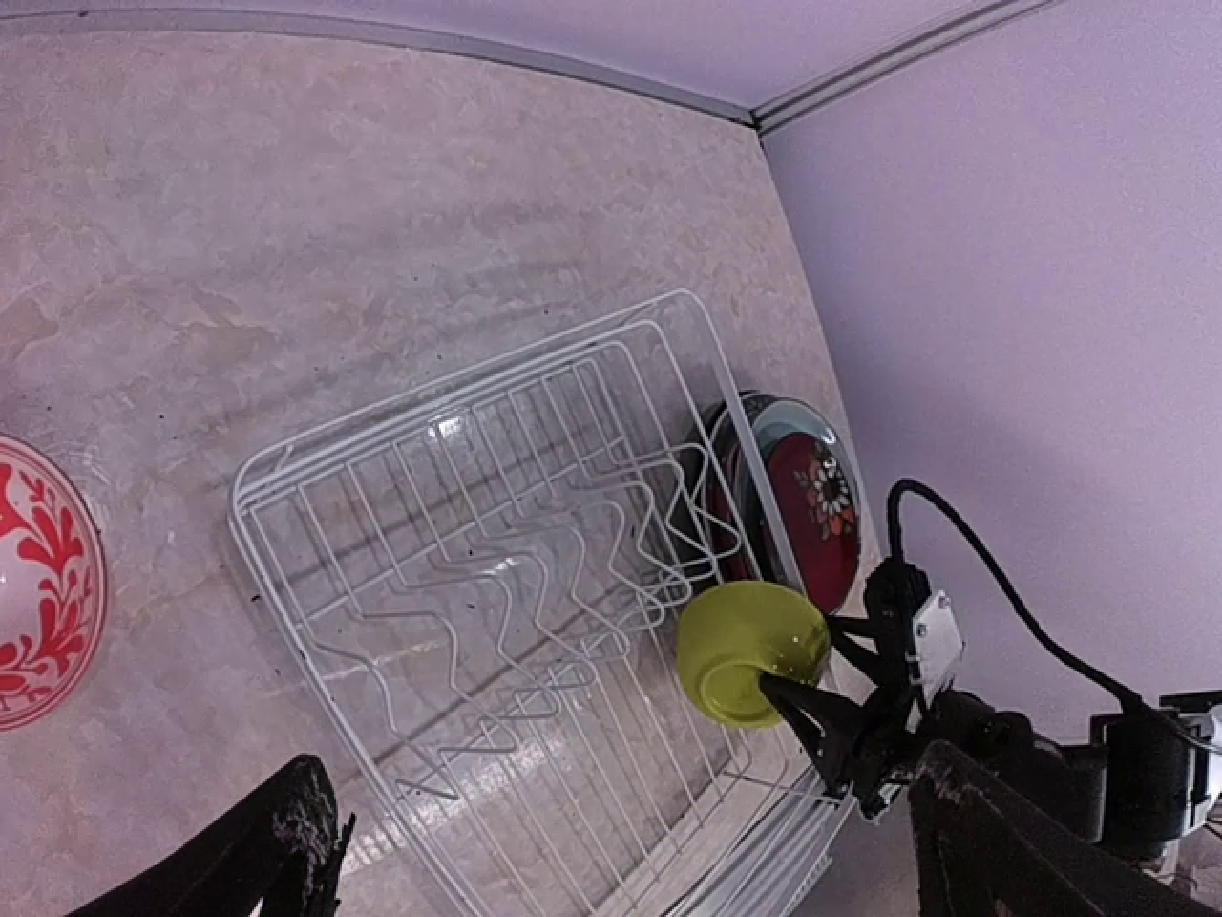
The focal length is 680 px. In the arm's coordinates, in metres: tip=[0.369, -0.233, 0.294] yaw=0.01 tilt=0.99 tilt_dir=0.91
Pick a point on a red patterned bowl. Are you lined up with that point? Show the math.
Red patterned bowl: pixel (52, 564)
Where the gripper would land if it went straight down: (237, 672)
Error right in the picture: about -0.098 m
Error up in the picture: about 0.042 m
Picture right, in the arm's axes = (cos(yaw), sin(yaw)) = (cos(0.01), sin(0.01)) = (1.000, 0.010)
Picture up, in the arm's axes = (-sin(yaw), cos(yaw)) = (-0.010, 1.000)
Move = error right * picture right + error up * picture up = -0.098 * (1.000, 0.010) + 0.042 * (-0.010, 1.000) = (-0.098, 0.041) m
Target = tip + move = (0.369, -0.233) + (-0.098, 0.041) = (0.271, -0.192) m
Distance to move = sqrt((-0.098)^2 + 0.041^2) = 0.106 m
Lined up (within 0.02 m)? 0.106 >= 0.02, so no
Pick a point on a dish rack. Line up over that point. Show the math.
Dish rack: pixel (478, 553)
Where the gripper would land if it went straight down: (237, 672)
Error right in the picture: about 0.147 m
Error up in the picture: about 0.076 m
Picture right, in the arm's axes = (cos(yaw), sin(yaw)) = (cos(0.01), sin(0.01)) = (1.000, 0.010)
Picture up, in the arm's axes = (-sin(yaw), cos(yaw)) = (-0.010, 1.000)
Move = error right * picture right + error up * picture up = 0.147 * (1.000, 0.010) + 0.076 * (-0.010, 1.000) = (0.146, 0.077) m
Target = tip + move = (0.369, -0.233) + (0.146, 0.077) = (0.515, -0.156) m
Distance to move = sqrt(0.146^2 + 0.077^2) = 0.165 m
Lined up to begin with (within 0.02 m)? 0.165 >= 0.02, so no
